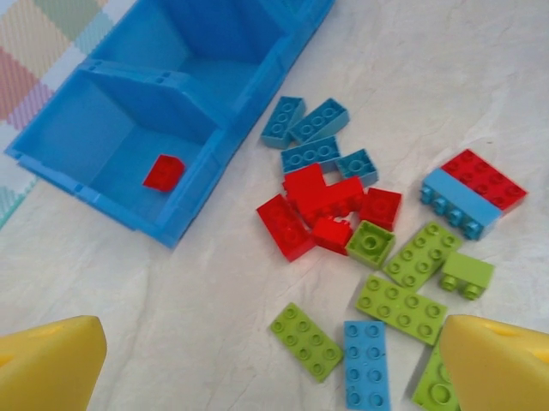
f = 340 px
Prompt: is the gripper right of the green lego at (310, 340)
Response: No

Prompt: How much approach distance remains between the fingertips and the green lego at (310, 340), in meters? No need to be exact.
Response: 0.14 m

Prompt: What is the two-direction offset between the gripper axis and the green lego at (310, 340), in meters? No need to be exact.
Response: Right 0.03 m / down 0.15 m

